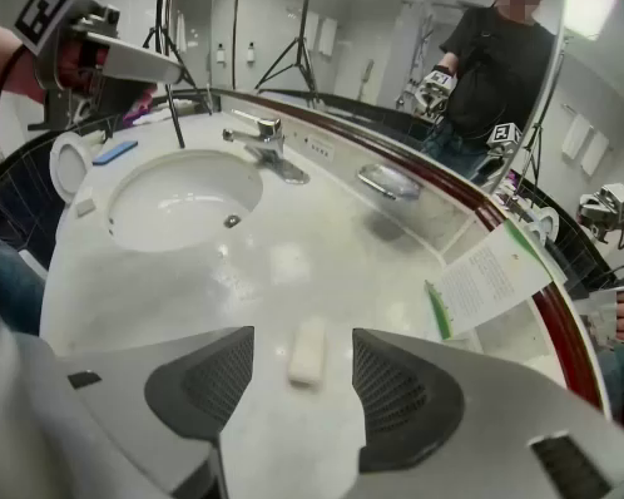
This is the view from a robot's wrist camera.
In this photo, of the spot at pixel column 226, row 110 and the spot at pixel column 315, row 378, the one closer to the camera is the spot at pixel column 315, row 378.
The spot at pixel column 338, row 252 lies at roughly 11.2 in from the camera.
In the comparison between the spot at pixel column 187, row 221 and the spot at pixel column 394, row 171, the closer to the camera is the spot at pixel column 394, row 171.
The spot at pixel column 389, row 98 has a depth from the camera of 60.5 in.
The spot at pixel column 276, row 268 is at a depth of 9.7 in.
